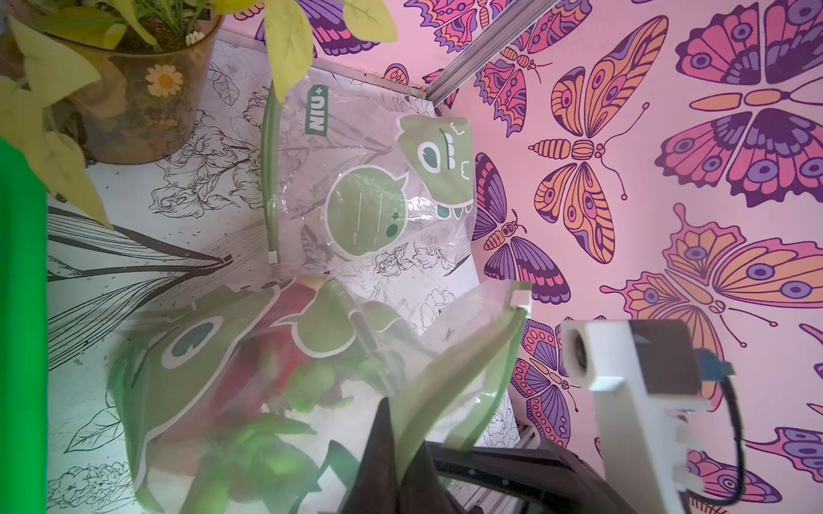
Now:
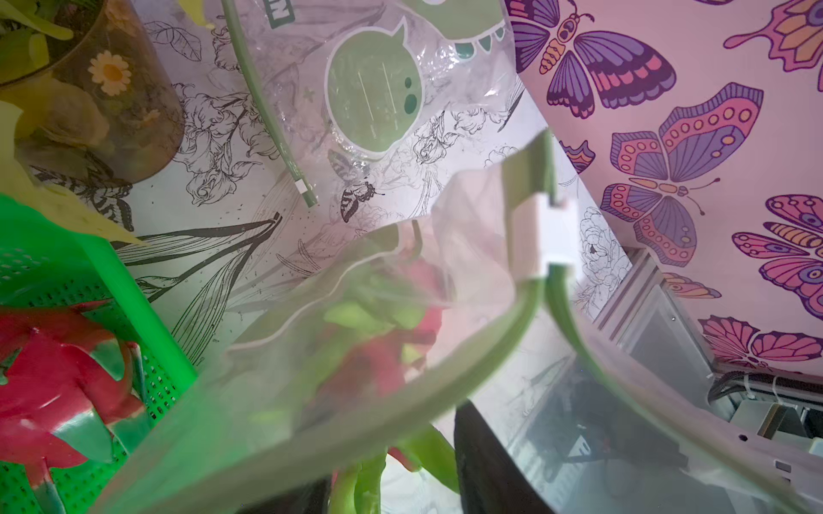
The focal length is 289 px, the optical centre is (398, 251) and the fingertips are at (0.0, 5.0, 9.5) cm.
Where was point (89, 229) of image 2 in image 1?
[61, 186]
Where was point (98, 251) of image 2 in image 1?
[28, 204]
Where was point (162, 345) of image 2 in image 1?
[31, 333]
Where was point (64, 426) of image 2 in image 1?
out of view
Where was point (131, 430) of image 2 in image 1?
out of view
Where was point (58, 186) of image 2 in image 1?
[67, 139]
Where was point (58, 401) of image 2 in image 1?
out of view
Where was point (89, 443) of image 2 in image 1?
out of view
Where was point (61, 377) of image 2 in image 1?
out of view
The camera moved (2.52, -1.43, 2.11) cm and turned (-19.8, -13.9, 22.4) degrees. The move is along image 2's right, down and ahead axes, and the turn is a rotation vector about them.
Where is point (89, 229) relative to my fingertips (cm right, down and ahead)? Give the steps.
In image 1: (61, 186)
Lens distortion: small
Without the rotation = (61, 186) rotated by (19.8, 13.9, -22.4) degrees = (162, 206)
Shift in x = 162 − 89 = 73 px
Pixels from centre = 162 − 398 = -236 px
Depth = (focal length × move right − pixels from centre × move ahead) ÷ shift = (289 × 2.52 − (-236) × 2.11) ÷ 73 = (728.28 − (-497.96)) ÷ 73 = 1226.24 ÷ 73 = 16.8 cm
Right of the camera = (x − centre x) × depth ÷ focal length = (89 − 398) × 16.8 ÷ 289 = -18.0 cm
Down from the camera = (y − centre y) × depth ÷ focal length = (229 − 251) × 16.8 ÷ 289 = -1.3 cm
From the fingertips = (right, down, depth) − fingertips = (-18.0, -1.3, 16.8) − (0.0, 5.0, 9.5) = (-18.0, -6.3, 7.3) cm
Is that point where the fingertips would close? no
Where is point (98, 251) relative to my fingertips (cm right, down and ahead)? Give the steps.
In image 1: (28, 204)
Lens distortion: small
Without the rotation = (28, 204) rotated by (19.8, 13.9, -22.4) degrees = (154, 229)
Shift in x = 154 − 98 = 56 px
Pixels from centre = 154 − 398 = -244 px
Depth = (focal length × move right − pixels from centre × move ahead) ÷ shift = (289 × 2.52 − (-244) × 2.11) ÷ 56 = (728.28 − (-514.84)) ÷ 56 = 1243.12 ÷ 56 = 22.2 cm
Right of the camera = (x − centre x) × depth ÷ focal length = (98 − 398) × 22.2 ÷ 289 = -23.0 cm
Down from the camera = (y − centre y) × depth ÷ focal length = (251 − 251) × 22.2 ÷ 289 = 0.0 cm
From the fingertips = (right, down, depth) − fingertips = (-23.0, 0.0, 22.2) − (0.0, 5.0, 9.5) = (-23.0, -5.0, 12.7) cm
Is that point where the fingertips would close? no
